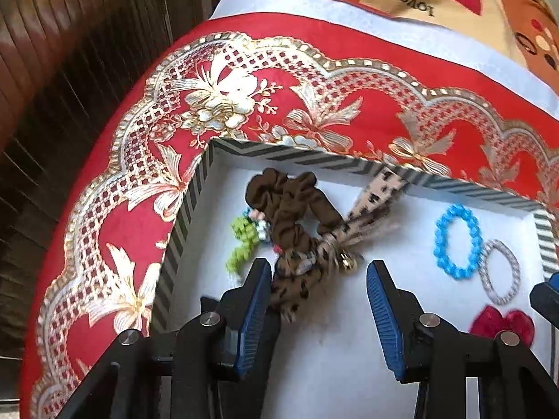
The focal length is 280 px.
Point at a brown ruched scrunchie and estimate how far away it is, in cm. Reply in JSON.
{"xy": [281, 196], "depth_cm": 19.7}
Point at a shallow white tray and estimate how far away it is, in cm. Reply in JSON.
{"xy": [334, 407], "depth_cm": 15.7}
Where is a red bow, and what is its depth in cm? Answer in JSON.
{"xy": [488, 323], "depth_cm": 18.6}
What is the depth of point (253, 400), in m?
0.13
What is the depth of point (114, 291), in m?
0.17
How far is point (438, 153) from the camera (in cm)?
27.4
